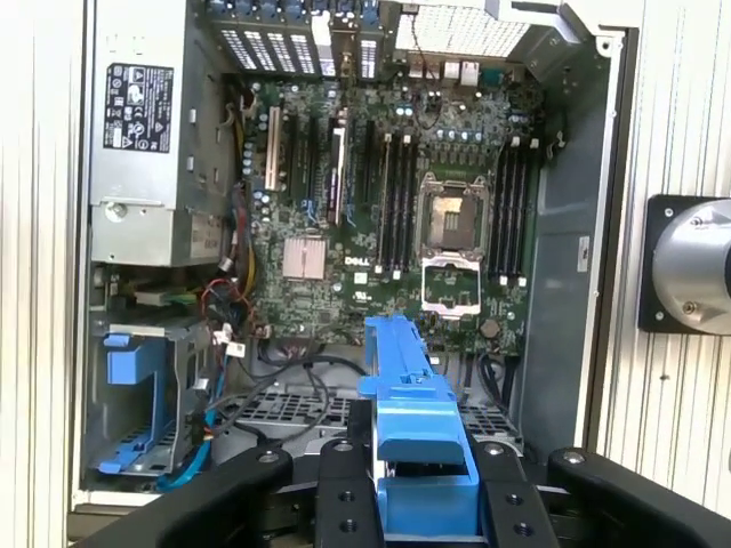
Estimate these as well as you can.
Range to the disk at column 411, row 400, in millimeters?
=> I'd estimate 120 millimeters.
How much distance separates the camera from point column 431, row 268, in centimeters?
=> Looks like 50.1 centimeters.
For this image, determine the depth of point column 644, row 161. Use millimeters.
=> About 521 millimeters.
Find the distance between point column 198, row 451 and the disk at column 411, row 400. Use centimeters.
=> Just about 34.1 centimeters.
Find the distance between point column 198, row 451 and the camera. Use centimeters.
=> Approximately 39.7 centimeters.
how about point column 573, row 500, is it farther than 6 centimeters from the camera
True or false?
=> True.
